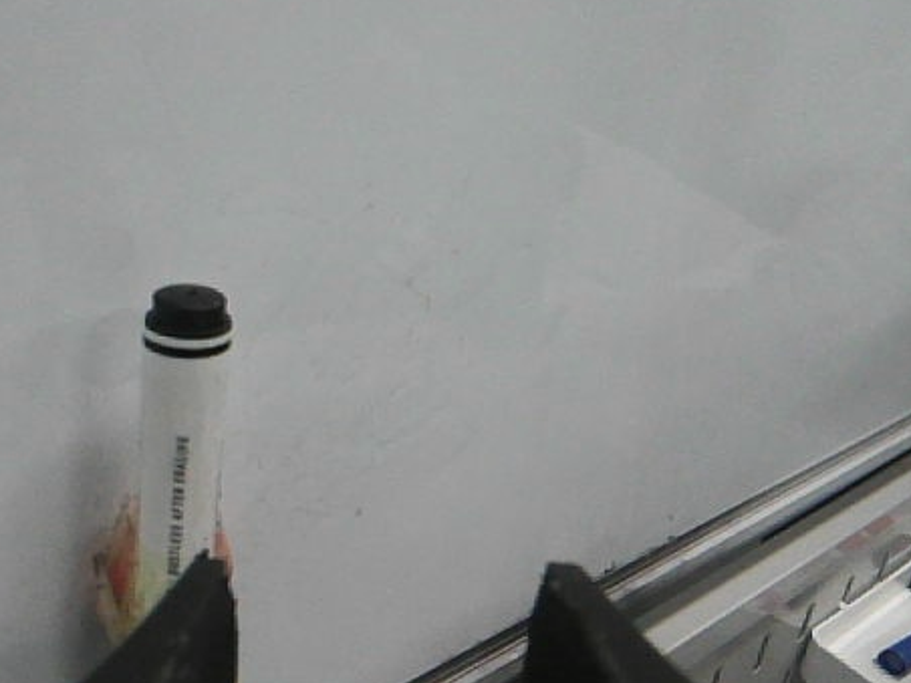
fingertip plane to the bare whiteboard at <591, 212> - 16.4 centimeters.
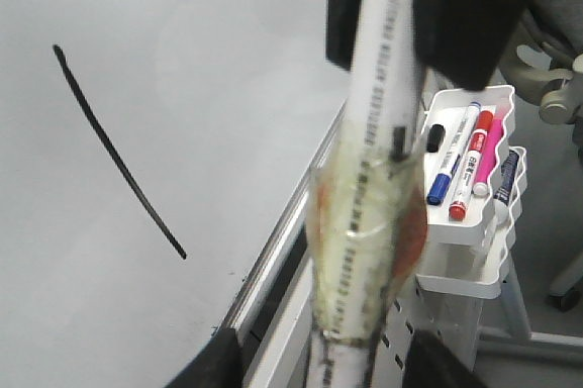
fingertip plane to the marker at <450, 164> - 38.8 centimeters.
